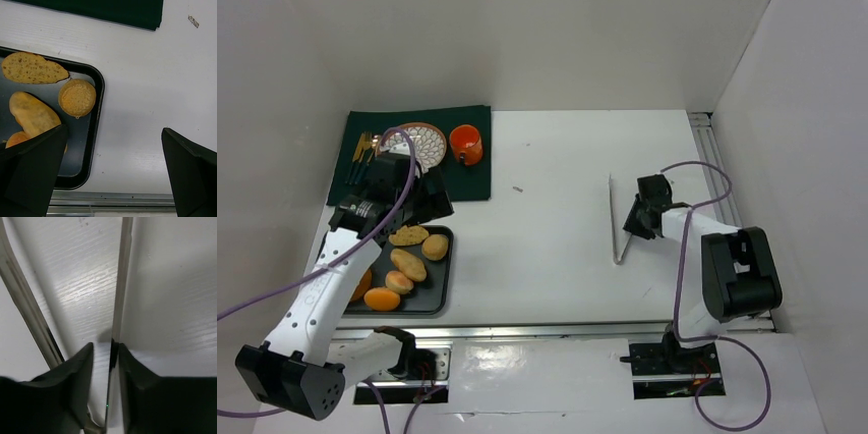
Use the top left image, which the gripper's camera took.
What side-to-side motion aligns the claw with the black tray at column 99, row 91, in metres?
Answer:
left 0.034 m
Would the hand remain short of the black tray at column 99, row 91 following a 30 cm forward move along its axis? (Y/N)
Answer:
N
